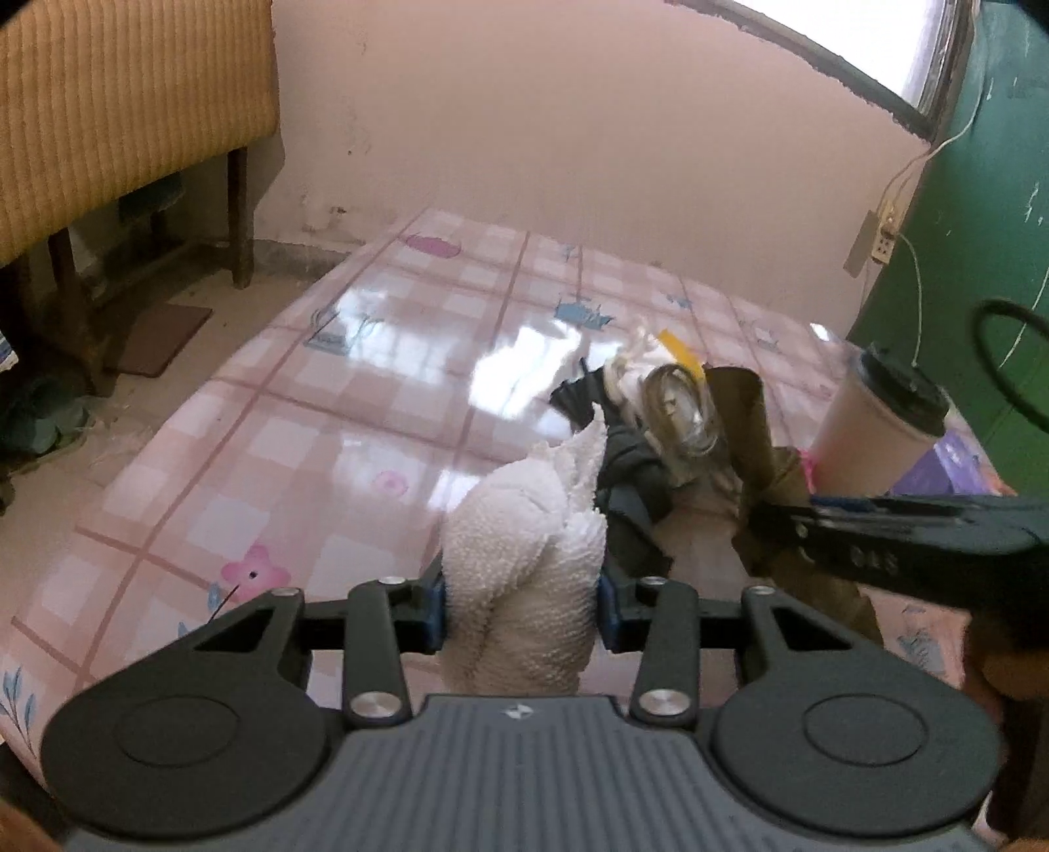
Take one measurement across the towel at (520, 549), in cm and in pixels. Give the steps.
True span ≈ 4.2 cm
Edges: (440, 549), (604, 550)
Apparent span = √((604 − 440)² + (550 − 549)²) = 164 px
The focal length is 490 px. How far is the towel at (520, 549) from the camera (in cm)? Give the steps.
Distance = focal length × true span ÷ apparent span = 490 × 4.2 ÷ 164 = 12.5 cm
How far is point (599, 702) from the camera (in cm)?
6.1
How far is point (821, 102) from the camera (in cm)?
79.4
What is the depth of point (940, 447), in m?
0.310
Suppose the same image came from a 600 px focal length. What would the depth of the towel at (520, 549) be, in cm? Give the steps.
Distance = focal length × true span ÷ apparent span = 600 × 4.2 ÷ 164 = 15.4 cm
